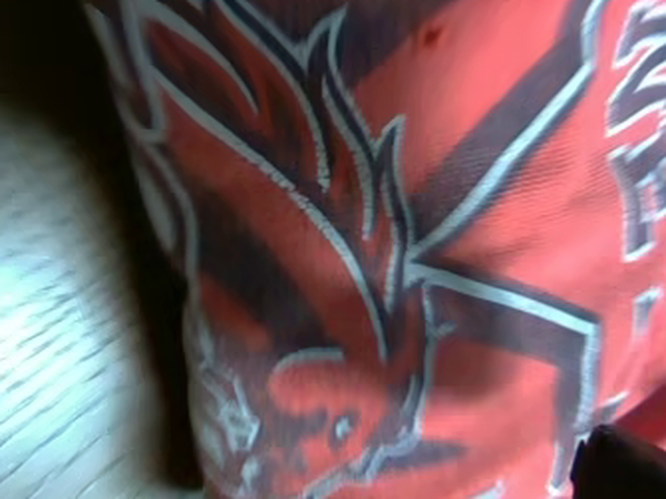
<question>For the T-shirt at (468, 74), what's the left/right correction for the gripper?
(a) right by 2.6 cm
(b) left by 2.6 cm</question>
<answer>a</answer>
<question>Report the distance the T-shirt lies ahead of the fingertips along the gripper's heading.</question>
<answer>1.2 cm</answer>
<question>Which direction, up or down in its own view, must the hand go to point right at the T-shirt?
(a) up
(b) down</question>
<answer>a</answer>
